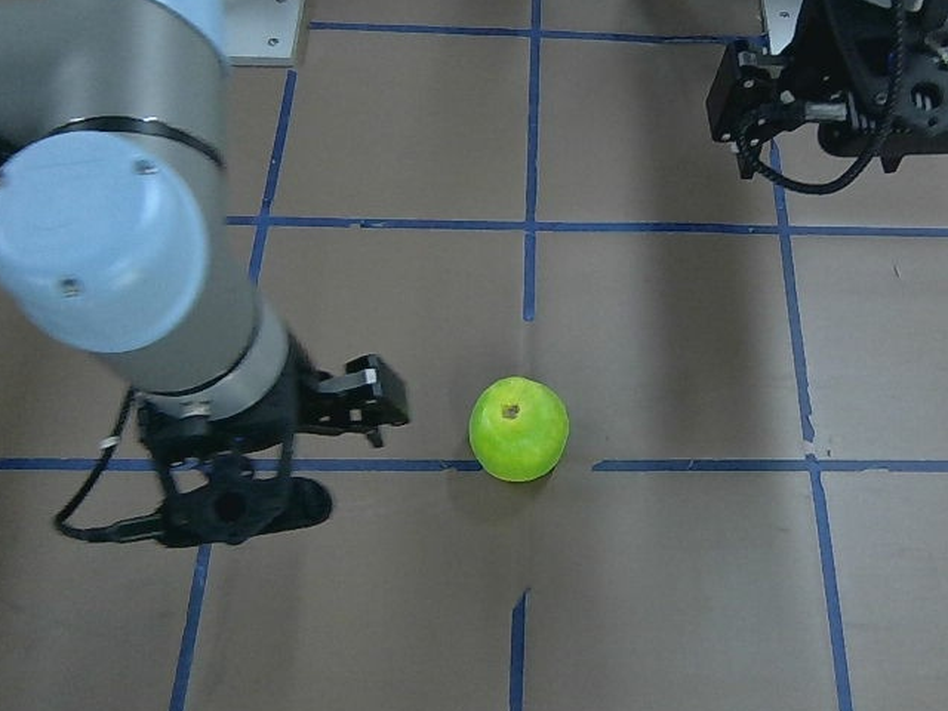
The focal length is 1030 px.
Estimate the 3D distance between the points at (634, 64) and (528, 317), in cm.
32.6
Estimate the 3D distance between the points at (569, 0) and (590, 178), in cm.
24.1
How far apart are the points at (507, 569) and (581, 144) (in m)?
0.429
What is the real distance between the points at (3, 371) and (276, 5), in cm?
45.8
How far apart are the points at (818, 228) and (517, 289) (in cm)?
29.4
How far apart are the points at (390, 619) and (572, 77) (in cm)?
56.8
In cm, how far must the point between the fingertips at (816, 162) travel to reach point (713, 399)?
29.3
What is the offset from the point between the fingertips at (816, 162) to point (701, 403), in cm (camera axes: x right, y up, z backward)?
-5.3, -17.4, -23.3
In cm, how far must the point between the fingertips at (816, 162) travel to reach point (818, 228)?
33.9
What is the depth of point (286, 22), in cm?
107.3
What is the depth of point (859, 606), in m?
0.805
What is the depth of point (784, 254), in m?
0.972
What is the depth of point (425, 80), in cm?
104.7
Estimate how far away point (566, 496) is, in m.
0.838
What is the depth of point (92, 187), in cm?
39.1
